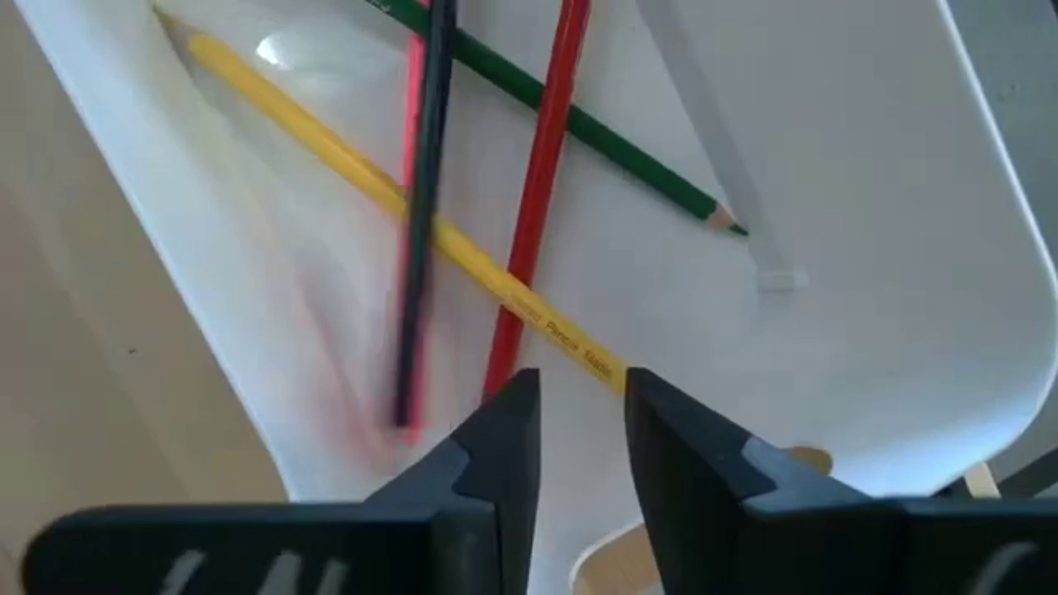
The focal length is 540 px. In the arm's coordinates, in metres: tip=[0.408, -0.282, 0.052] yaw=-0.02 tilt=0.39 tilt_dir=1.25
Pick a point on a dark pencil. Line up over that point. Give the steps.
Dark pencil: pixel (414, 323)
Where the gripper would land: (553, 362)
Error right in the image ≈ -0.041 m
Error up in the image ≈ 0.012 m
Image right, in the arm's axes = (cos(yaw), sin(yaw)) = (cos(-0.02), sin(-0.02)) = (1.000, -0.020)
Image up, in the arm's axes = (-sin(yaw), cos(yaw)) = (0.020, 1.000)
Move = error right × image right + error up × image up = -0.041 × (1.000, -0.020) + 0.012 × (0.020, 1.000) = (-0.041, 0.013) m
Goal = tip + move = (0.408, -0.282) + (-0.041, 0.013) = (0.367, -0.269) m
Length of the move = √((-0.041)² + 0.013²) = 0.043 m
Lined up to begin with (within 0.02 m)? 0.043 ≥ 0.02, so no
